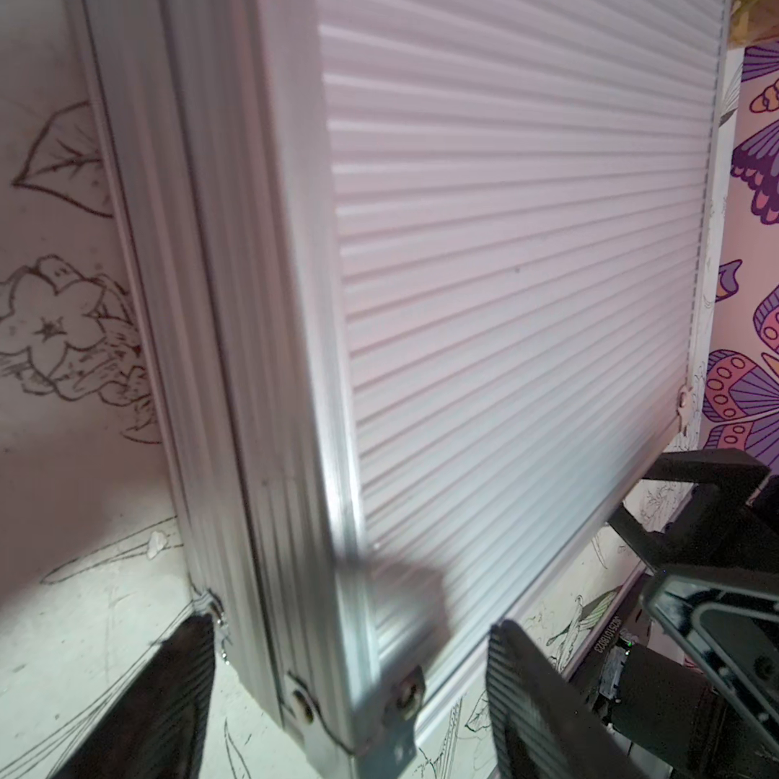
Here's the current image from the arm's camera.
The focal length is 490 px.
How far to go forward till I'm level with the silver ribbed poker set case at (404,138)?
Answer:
roughly 1 centimetre
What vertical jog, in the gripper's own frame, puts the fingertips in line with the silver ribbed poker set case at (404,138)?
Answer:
0.085 m up
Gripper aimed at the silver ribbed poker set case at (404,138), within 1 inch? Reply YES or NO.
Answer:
NO
